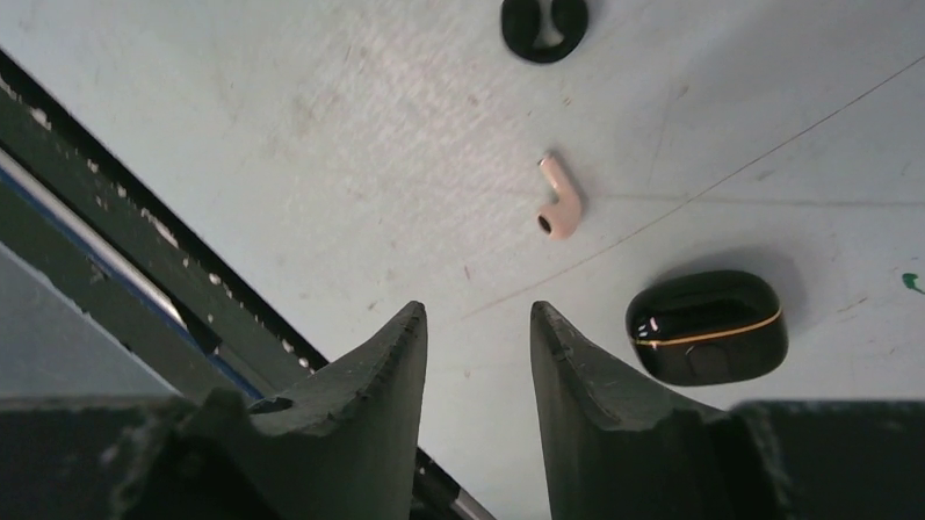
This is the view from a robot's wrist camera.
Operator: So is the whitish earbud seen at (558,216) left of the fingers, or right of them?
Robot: right
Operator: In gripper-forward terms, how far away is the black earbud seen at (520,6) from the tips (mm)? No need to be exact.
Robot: 70 mm
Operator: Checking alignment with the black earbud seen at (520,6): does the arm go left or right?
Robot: right
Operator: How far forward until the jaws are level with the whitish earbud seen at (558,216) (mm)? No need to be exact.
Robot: 51 mm
